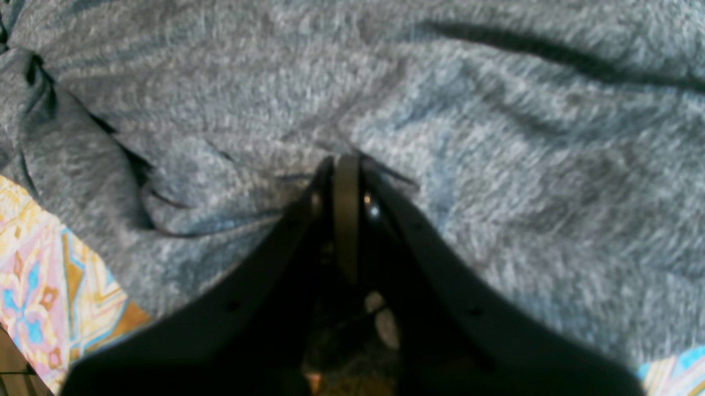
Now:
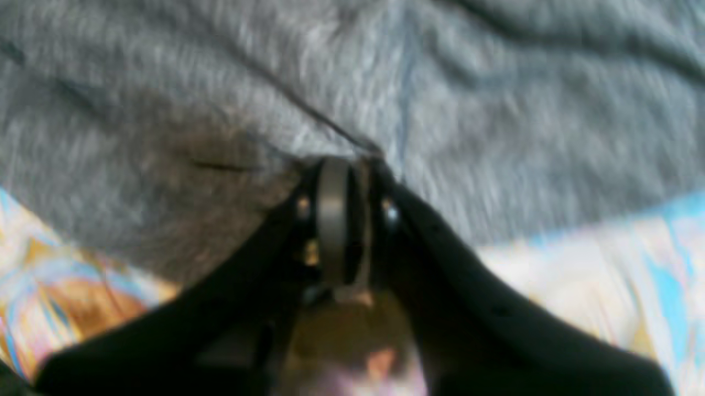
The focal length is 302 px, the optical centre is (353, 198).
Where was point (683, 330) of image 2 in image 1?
out of view
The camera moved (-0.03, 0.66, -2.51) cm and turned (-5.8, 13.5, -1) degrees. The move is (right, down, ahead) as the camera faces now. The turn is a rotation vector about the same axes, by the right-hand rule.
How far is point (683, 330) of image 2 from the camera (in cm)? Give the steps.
Same point in image 1: out of view, so can't triangulate
Depth by eye ≈ 11.6 cm
